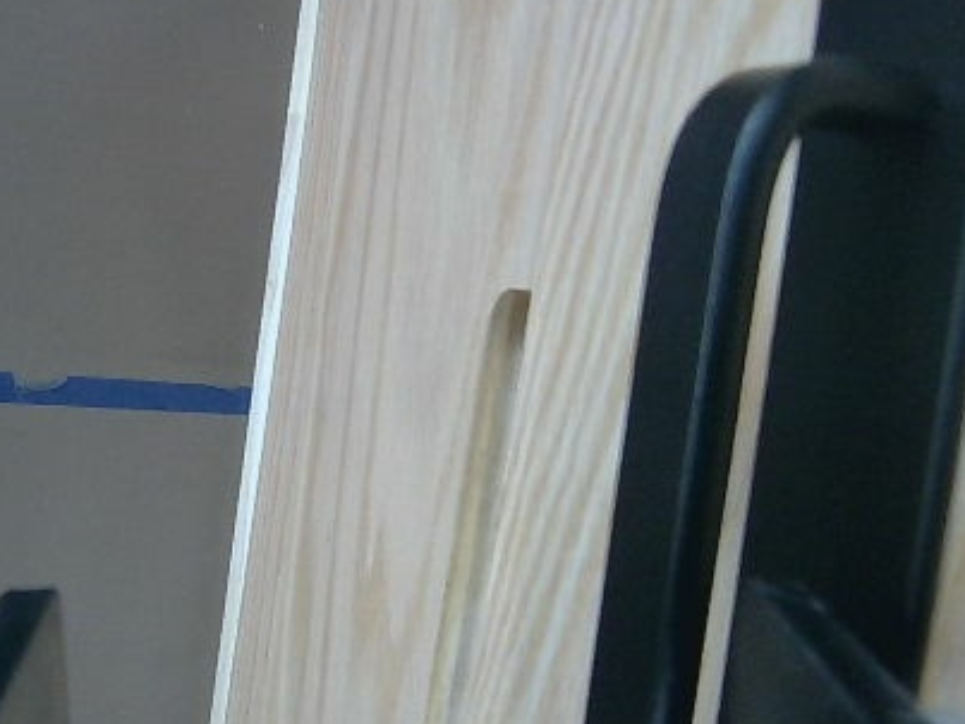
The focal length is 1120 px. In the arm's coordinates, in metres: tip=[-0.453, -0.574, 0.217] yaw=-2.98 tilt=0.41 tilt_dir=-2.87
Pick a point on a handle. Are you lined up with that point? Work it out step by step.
Handle: pixel (681, 495)
Going straight down, the gripper lands at: (97, 371)
Offset right in the picture ≈ 0.023 m
Offset up in the picture ≈ 0.023 m (measured parallel to the ground, though from here the point appears below the landing spot)
Picture right, in the arm's axes = (cos(yaw), sin(yaw)) = (cos(-2.98), sin(-2.98)) = (-0.987, -0.161)
Picture up, in the arm's axes = (-sin(yaw), cos(yaw)) = (0.161, -0.987)
Move = offset right × picture right + offset up × picture up = 0.023 × (-0.987, -0.161) + 0.023 × (0.161, -0.987) = (-0.019, -0.026) m
Goal = tip + move = (-0.453, -0.574) + (-0.019, -0.026) = (-0.472, -0.600) m
Length of the move = √((-0.019)² + (-0.026)²) = 0.032 m
Lined up (within 0.02 m)? 0.032 ≥ 0.02, so no
